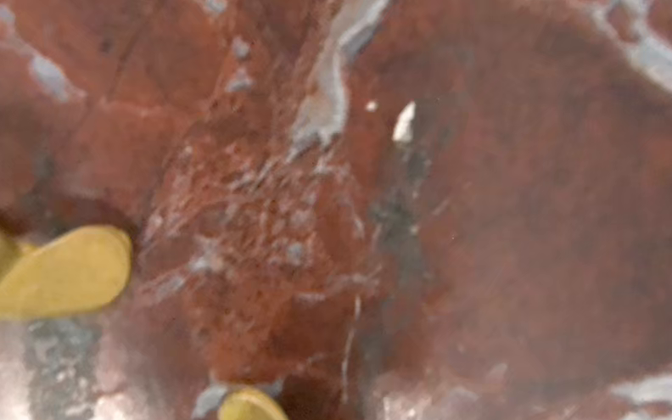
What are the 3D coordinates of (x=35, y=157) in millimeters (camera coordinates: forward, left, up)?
(79, 44, 7)

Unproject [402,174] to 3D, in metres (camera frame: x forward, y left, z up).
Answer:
(0.088, -0.010, 0.005)

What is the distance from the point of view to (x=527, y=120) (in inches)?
3.45

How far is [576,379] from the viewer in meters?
0.103

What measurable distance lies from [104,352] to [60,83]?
40mm

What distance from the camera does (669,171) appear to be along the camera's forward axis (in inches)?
3.67

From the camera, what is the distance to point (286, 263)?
89mm

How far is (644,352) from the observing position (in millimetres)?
103

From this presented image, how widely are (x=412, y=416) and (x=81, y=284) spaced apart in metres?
0.057

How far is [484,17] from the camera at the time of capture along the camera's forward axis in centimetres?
8.2

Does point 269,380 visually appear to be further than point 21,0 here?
Yes

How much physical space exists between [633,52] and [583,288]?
35 millimetres

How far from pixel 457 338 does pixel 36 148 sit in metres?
0.071

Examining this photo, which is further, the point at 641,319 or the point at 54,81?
the point at 641,319

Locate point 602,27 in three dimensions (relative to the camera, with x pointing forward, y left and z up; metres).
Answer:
(0.085, -0.038, 0.025)

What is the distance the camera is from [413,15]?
8.1 cm

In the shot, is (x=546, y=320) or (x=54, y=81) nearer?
(x=54, y=81)

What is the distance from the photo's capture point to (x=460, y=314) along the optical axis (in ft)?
0.315

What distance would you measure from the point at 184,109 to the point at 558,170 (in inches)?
2.25

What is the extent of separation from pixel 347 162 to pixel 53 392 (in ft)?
0.189

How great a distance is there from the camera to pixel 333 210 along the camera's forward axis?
0.288 feet
